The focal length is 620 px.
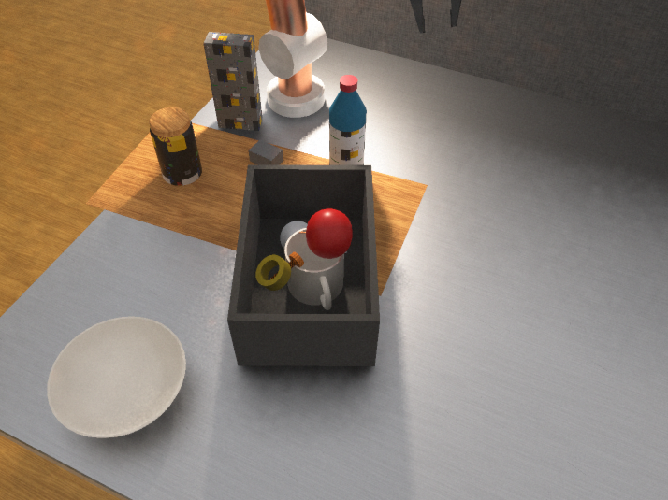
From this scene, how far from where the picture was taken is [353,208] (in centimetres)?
106.0

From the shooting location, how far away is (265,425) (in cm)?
83.7

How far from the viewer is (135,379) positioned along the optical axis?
0.876m

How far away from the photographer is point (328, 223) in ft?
2.856

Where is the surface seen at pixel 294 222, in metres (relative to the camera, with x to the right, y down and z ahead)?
(-0.065, -0.044, 1.000)

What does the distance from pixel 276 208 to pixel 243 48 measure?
0.972 feet

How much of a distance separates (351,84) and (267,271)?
34.1 centimetres

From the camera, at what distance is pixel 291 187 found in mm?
1021

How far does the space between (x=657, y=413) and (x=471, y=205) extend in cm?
44.6

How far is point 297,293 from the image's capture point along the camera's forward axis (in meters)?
0.953

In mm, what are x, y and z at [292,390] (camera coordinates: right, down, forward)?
(-59, 199, 871)

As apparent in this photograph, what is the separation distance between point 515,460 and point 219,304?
48.7cm

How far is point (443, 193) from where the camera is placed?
112.5 centimetres

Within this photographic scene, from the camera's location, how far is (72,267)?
1012 mm

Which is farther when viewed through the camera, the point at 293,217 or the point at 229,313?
the point at 293,217

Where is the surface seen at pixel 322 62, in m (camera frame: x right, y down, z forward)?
(-0.027, -0.424, 1.393)

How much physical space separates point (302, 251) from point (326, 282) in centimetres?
10.8

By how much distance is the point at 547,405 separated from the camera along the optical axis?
33.79 inches

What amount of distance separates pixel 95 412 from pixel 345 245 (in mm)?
417
